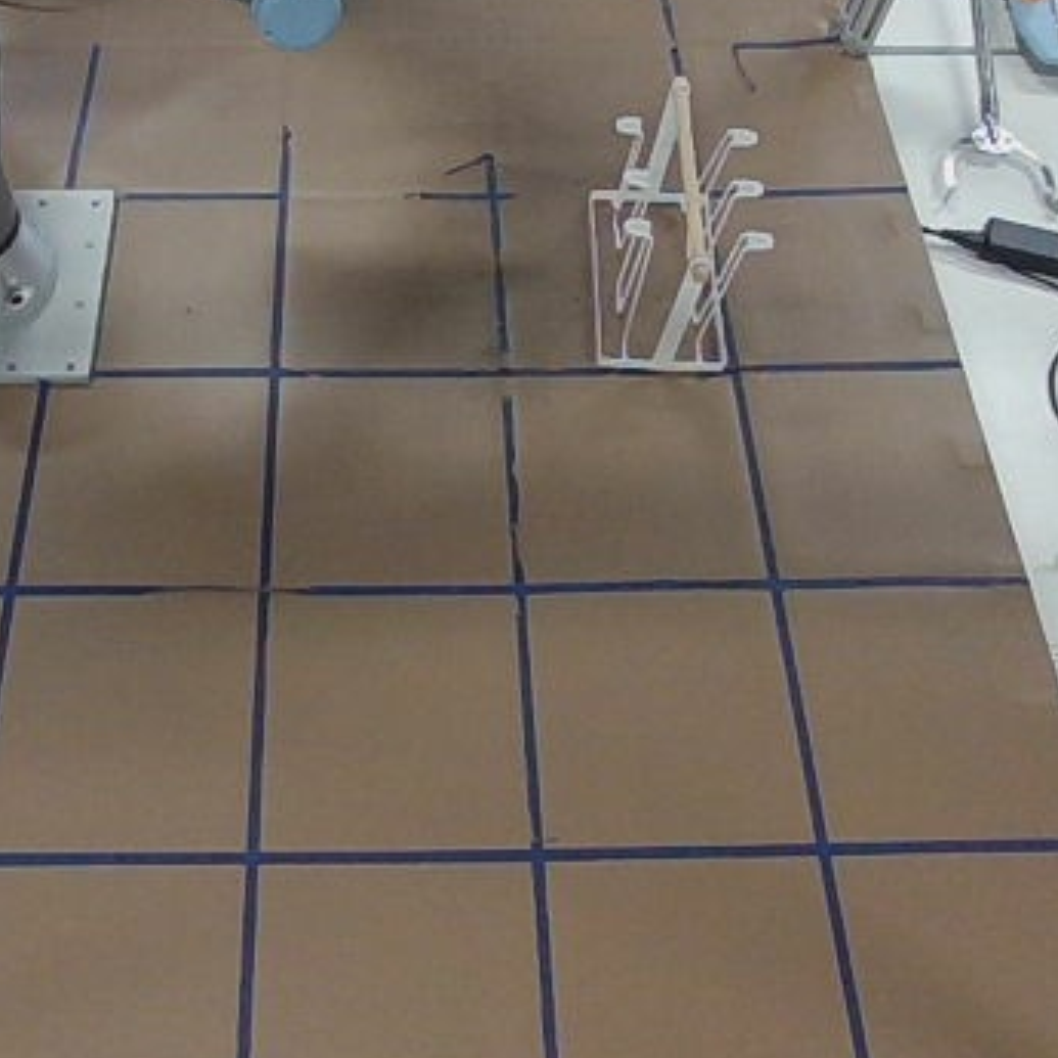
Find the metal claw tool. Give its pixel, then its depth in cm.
(989, 139), 140.8 cm
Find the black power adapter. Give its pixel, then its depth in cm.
(1013, 240), 133.0 cm
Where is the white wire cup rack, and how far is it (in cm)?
(660, 271), 122.9 cm
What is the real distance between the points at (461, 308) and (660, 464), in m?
0.27
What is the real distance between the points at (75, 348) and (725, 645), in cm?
71.0
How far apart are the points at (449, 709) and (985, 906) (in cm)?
46.0
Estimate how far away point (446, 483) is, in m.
1.12
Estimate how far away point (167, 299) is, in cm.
122.8
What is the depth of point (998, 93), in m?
1.45
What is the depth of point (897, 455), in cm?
112.3
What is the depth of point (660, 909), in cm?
92.4
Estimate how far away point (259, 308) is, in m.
1.22
